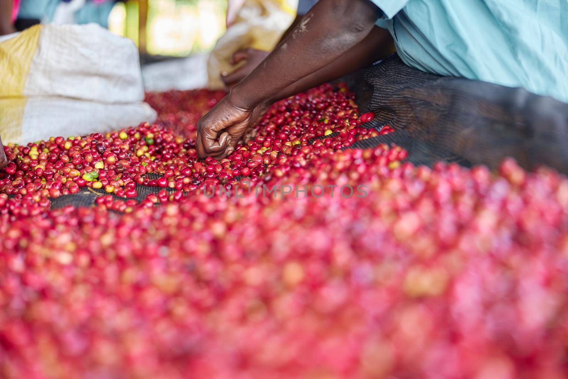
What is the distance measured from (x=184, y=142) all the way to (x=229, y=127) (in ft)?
1.67

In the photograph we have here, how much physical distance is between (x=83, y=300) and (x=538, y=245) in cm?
131

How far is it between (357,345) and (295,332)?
0.49 ft

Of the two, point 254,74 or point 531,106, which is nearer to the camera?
point 531,106

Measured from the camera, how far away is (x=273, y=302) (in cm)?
103

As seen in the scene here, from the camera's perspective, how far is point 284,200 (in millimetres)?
1405

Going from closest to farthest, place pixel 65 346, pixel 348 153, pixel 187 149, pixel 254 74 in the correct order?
pixel 65 346
pixel 348 153
pixel 254 74
pixel 187 149

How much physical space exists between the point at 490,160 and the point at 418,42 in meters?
0.84

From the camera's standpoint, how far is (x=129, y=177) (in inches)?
81.5

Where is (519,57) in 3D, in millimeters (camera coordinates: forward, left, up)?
(1894, -1142, 643)

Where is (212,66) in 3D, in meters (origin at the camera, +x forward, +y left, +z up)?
(3.99, 0.73, 1.25)

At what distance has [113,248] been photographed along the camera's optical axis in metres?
1.32

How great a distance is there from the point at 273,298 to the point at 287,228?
27 centimetres

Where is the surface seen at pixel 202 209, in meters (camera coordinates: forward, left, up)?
(1.46, 0.30, -0.07)

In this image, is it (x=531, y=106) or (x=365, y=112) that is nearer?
(x=531, y=106)

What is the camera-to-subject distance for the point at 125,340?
0.97 meters

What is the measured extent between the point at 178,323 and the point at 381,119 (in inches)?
60.4

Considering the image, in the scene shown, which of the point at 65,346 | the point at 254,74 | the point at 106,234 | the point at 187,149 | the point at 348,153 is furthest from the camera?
the point at 187,149

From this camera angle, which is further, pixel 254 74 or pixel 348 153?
pixel 254 74

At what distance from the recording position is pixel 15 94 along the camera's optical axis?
9.31 ft

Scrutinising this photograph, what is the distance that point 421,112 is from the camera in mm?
1823

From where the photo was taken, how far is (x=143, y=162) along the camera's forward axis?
2297mm

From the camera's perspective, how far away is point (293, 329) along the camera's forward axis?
0.95 metres
